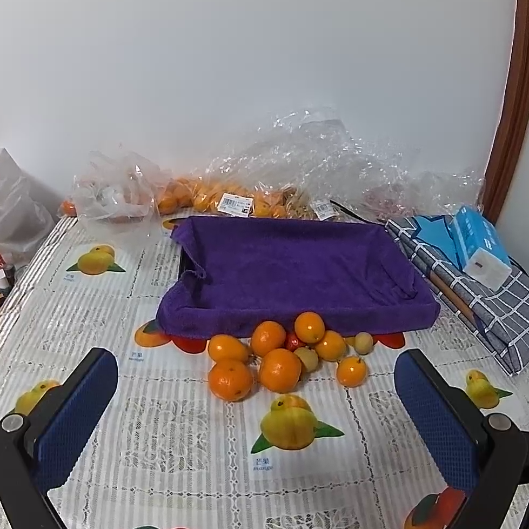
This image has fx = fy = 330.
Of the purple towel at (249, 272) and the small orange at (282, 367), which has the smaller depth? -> small orange
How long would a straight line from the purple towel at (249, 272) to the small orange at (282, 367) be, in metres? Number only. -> 0.183
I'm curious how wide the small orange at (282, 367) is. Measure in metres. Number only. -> 0.039
